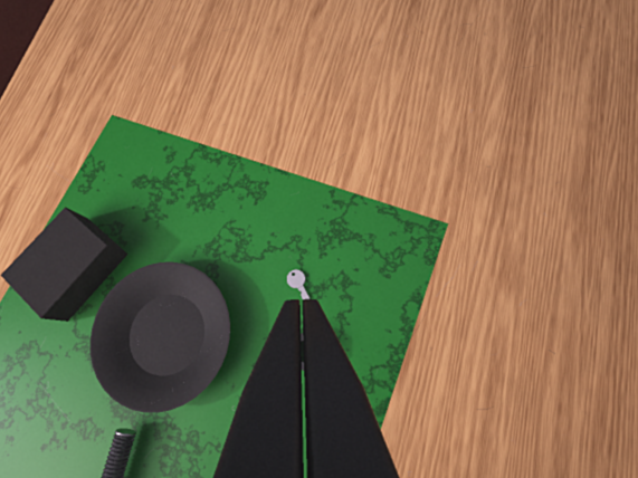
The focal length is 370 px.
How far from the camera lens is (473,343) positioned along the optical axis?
366 millimetres

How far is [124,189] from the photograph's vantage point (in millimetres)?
446

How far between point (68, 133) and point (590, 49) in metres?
0.652

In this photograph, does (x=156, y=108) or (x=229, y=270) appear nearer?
(x=229, y=270)

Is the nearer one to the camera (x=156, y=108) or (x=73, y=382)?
(x=73, y=382)

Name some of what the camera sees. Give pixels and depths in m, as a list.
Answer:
- key [297,283]: 0.393 m
- bolt [114,469]: 0.336 m
- box [64,266]: 0.381 m
- plate [160,337]: 0.387 m

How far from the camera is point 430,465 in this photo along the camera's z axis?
339mm

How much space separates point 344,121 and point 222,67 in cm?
18.3

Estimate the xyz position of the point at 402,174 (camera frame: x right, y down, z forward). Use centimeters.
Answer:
(9.4, -7.2, 42.3)

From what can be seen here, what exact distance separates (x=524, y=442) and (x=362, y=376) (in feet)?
0.496

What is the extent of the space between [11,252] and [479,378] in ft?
1.770

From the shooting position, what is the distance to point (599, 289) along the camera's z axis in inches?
14.62

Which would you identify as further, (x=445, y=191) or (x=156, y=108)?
(x=156, y=108)

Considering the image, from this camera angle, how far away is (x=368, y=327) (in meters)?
0.377

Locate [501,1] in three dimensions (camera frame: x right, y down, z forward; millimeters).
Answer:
(229, -299, 480)

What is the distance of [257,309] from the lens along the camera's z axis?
0.391 metres

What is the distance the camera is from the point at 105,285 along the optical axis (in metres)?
0.413

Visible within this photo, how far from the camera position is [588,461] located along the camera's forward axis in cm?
33.1
